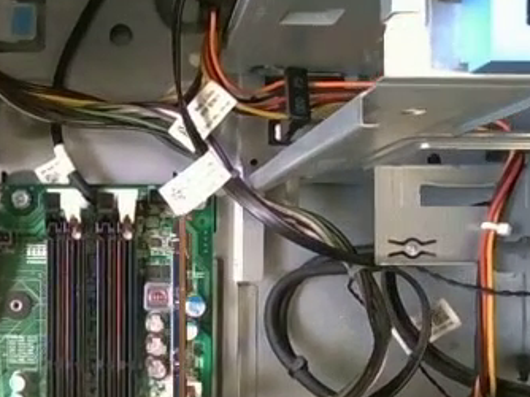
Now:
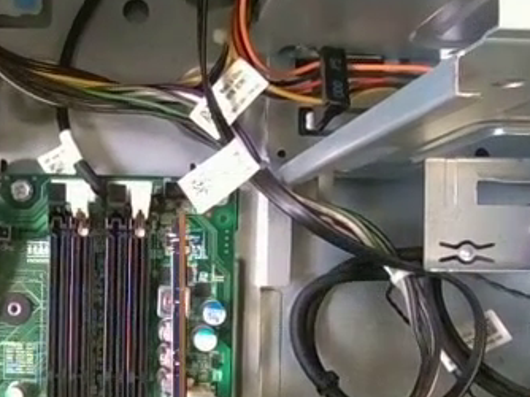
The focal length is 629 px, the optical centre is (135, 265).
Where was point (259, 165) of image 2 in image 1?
[230, 174]
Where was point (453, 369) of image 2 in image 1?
[409, 352]
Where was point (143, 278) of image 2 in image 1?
[131, 276]
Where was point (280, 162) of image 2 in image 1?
[251, 170]
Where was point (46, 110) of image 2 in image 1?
[42, 126]
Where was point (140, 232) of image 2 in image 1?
[127, 235]
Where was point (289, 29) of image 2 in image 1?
[257, 52]
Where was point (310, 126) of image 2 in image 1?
[278, 136]
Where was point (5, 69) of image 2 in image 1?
[5, 91]
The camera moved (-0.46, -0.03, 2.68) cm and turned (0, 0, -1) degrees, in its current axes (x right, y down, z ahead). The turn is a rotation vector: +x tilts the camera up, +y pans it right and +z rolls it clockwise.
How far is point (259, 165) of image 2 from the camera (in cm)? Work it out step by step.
Same point in image 1: (230, 174)
Lens distortion: small
Without the rotation = (230, 174) rotated by (0, 0, 1) degrees = (232, 176)
Disparity in x = 232 - 259 = -27 px
Pixels from centre = 232 - 135 = 97 px
Depth = (focal length * move right - pixels from centre * move ahead) / disparity = (629 * (-0.46) - 97 * 2.68) / (-27) = (-289.34 - 259.96) / (-27) = -549.3 / (-27) = 20.3 cm
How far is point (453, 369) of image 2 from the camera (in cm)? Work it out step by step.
Same point in image 1: (409, 352)
Lens distortion: small
Without the rotation = (409, 352) rotated by (0, 0, 1) degrees = (407, 357)
Disparity in x = 407 - 453 = -46 px
Pixels from centre = 407 - 135 = 272 px
Depth = (focal length * move right - pixels from centre * move ahead) / disparity = (629 * (-0.46) - 272 * 2.68) / (-46) = (-289.34 - 728.96) / (-46) = -1018.3 / (-46) = 22.1 cm
